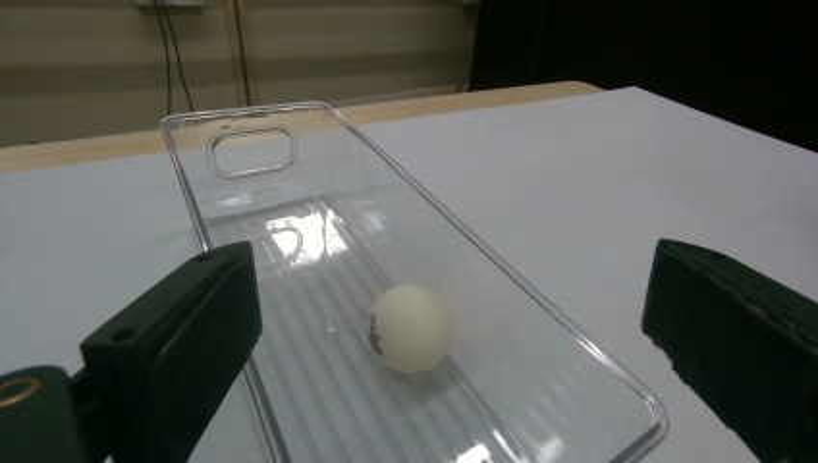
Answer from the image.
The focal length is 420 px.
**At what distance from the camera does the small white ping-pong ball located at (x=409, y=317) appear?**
183 millimetres

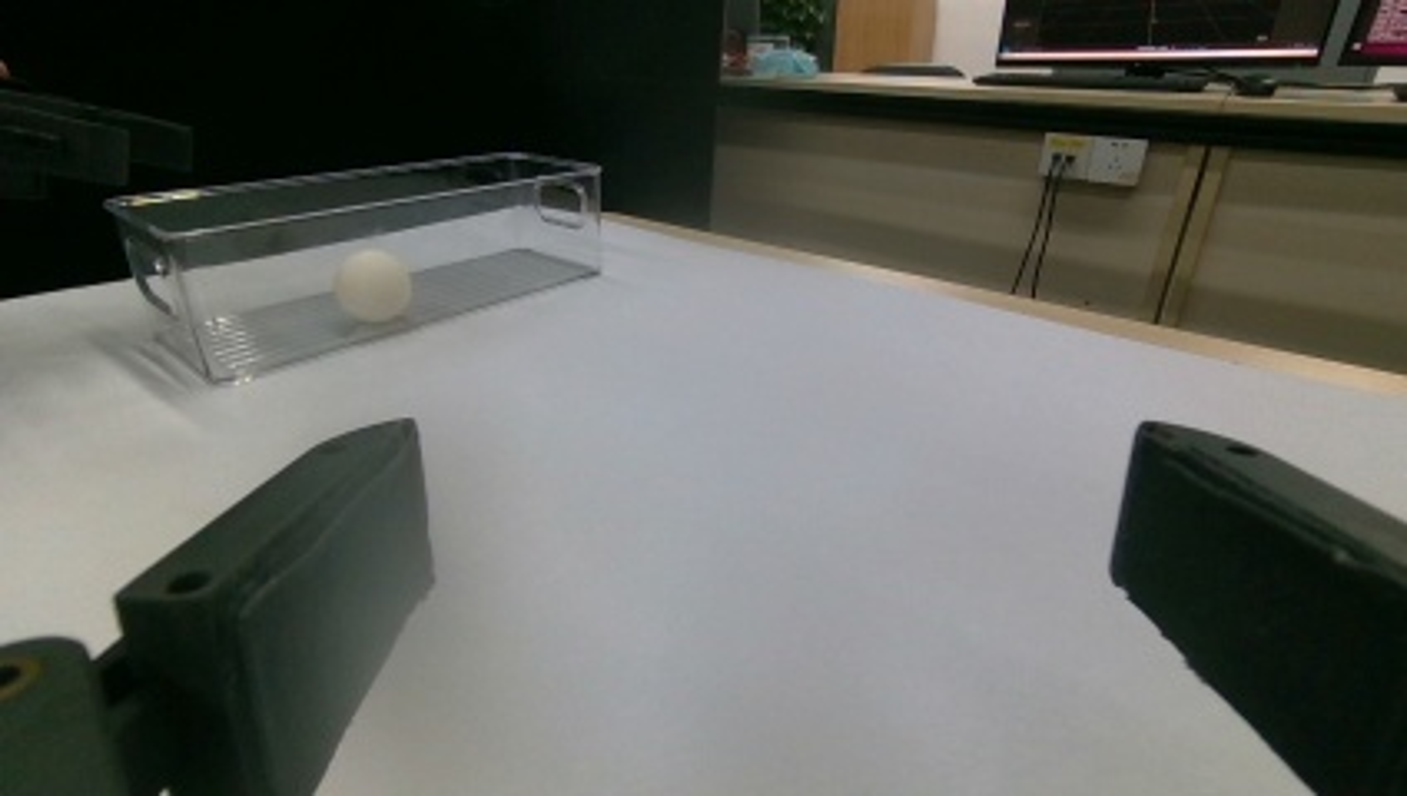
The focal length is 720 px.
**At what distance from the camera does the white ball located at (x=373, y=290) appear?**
379 millimetres

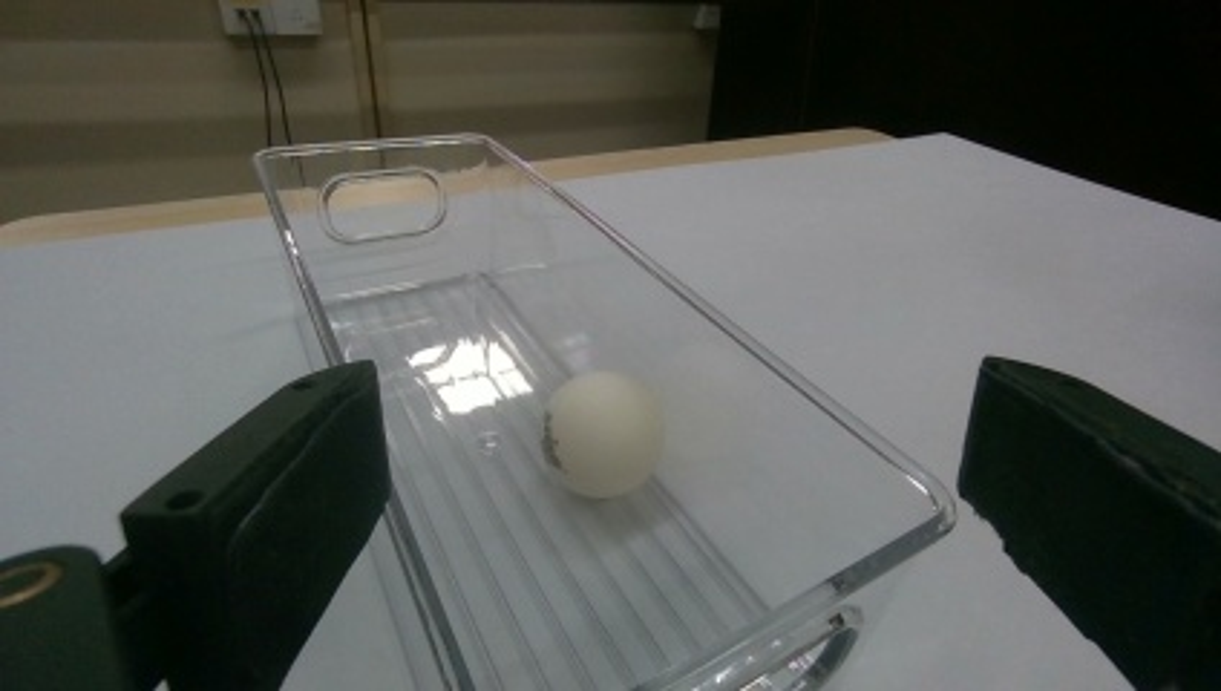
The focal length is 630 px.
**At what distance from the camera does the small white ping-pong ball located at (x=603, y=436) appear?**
189 millimetres

